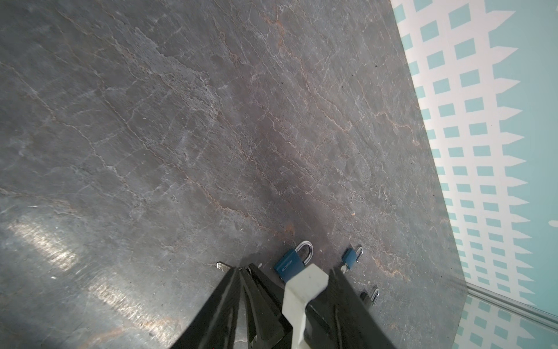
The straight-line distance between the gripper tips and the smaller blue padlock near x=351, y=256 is 0.29 meters.
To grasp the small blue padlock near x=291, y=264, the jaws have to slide right.
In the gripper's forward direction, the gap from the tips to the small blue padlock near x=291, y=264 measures 0.12 meters.
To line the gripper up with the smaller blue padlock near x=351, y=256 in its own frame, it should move 0.12 meters to the right and 0.19 meters down.
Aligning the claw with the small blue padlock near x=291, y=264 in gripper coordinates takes 0.01 meters to the right and 0.14 meters down.
